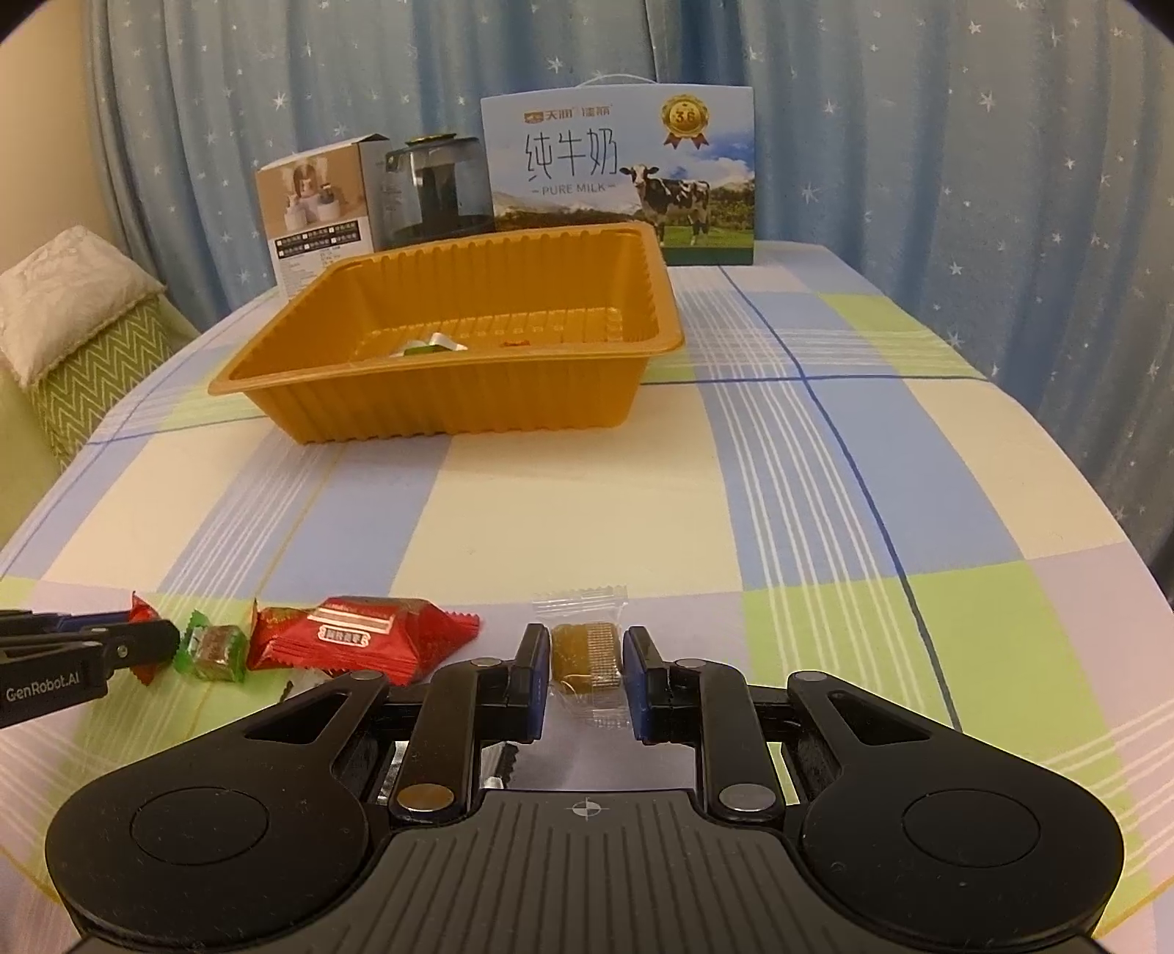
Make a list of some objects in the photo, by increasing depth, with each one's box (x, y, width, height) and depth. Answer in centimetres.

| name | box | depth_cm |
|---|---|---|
| red snack packet | [258, 597, 223, 88] | 15.4 |
| green wrapped candy | [175, 611, 74, 71] | 18.3 |
| red snack packet | [127, 592, 40, 94] | 18.8 |
| orange plastic basket | [208, 222, 475, 221] | 40.6 |
| small cardboard box | [481, 84, 274, 181] | 47.1 |
| black transparent container | [382, 133, 112, 114] | 48.9 |
| small cardboard box | [256, 134, 133, 164] | 49.6 |

